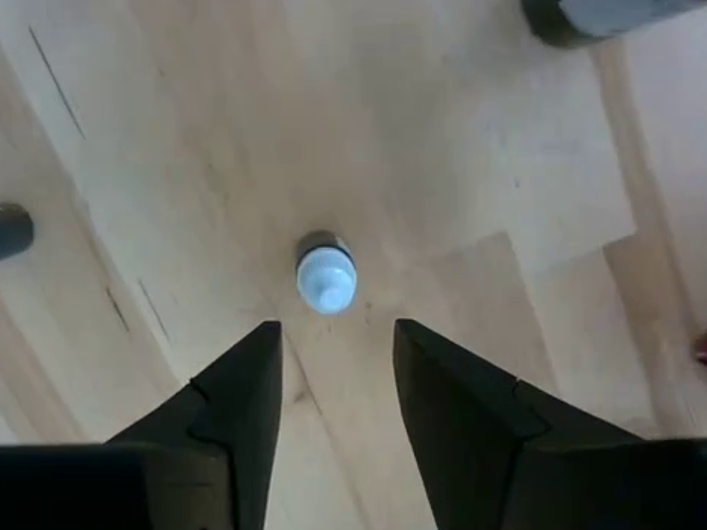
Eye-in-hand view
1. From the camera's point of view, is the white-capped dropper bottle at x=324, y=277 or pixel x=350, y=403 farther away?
pixel x=350, y=403
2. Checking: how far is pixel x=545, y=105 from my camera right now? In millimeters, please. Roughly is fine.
approximately 172 millimeters
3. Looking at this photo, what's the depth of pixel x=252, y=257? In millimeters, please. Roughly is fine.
approximately 172 millimeters
